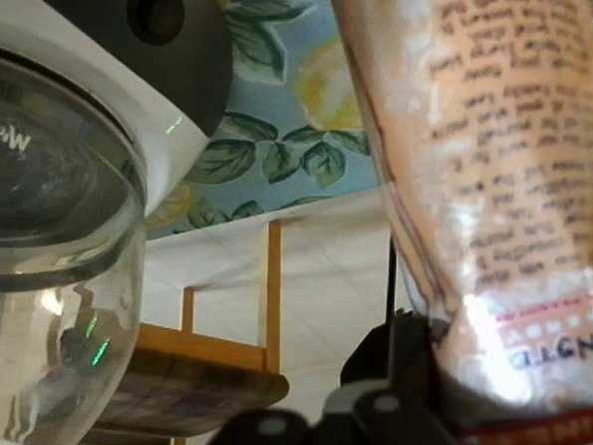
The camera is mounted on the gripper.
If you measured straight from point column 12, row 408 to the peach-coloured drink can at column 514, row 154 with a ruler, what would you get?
21.3 cm
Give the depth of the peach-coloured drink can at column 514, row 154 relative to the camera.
13.6 cm
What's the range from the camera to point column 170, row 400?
163.0 cm
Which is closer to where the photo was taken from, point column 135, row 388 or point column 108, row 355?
Point column 108, row 355
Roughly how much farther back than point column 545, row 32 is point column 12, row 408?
13.5 cm
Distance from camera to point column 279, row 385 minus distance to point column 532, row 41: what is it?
152.0 cm
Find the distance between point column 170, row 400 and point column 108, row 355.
138.2 cm
